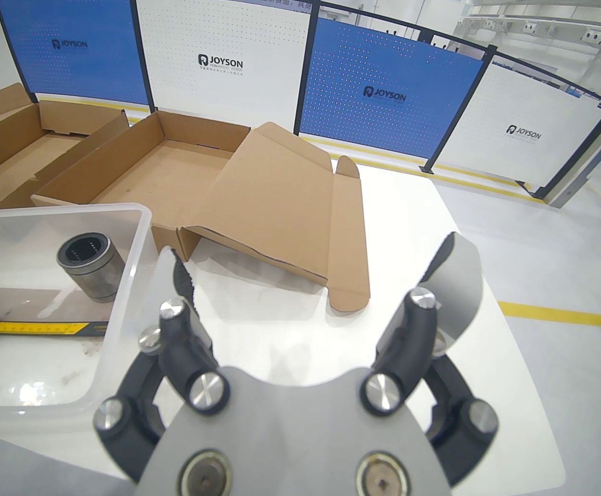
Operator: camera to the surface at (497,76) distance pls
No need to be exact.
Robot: About 169 cm from the camera.
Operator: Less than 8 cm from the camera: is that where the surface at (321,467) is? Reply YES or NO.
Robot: YES
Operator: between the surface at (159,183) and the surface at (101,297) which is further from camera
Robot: My answer is the surface at (159,183).
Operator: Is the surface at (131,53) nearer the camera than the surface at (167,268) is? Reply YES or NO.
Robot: NO
